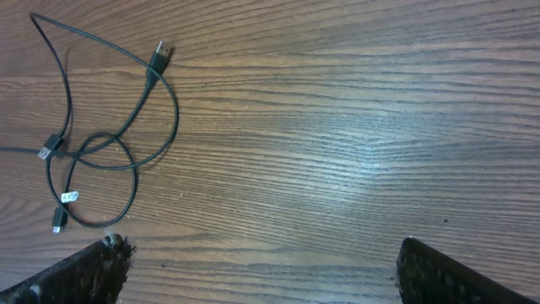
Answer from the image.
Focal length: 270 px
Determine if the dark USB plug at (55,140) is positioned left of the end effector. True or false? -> True
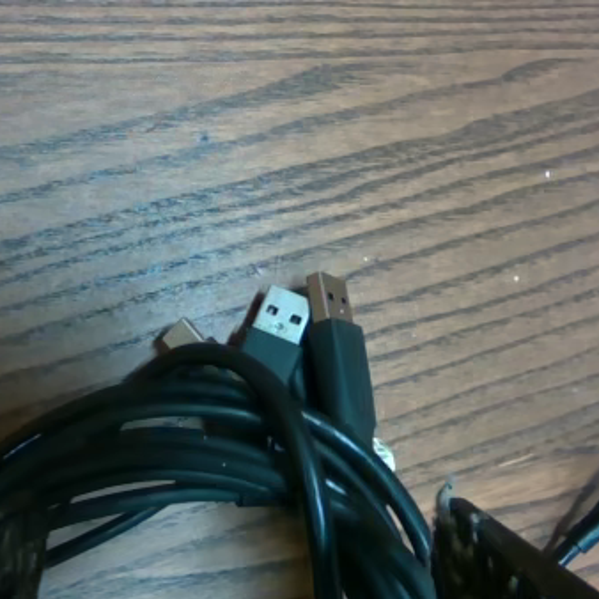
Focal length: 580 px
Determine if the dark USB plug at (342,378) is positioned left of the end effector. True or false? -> False
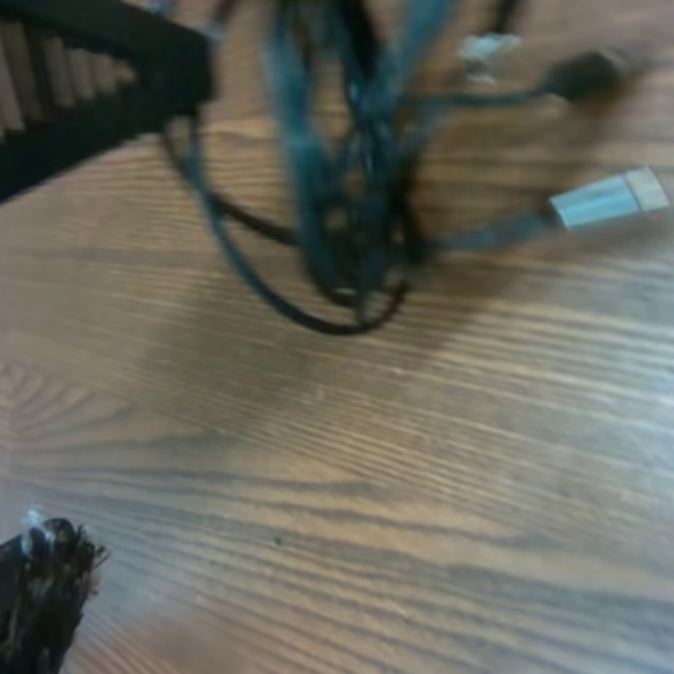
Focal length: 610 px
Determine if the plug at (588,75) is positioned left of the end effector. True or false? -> False
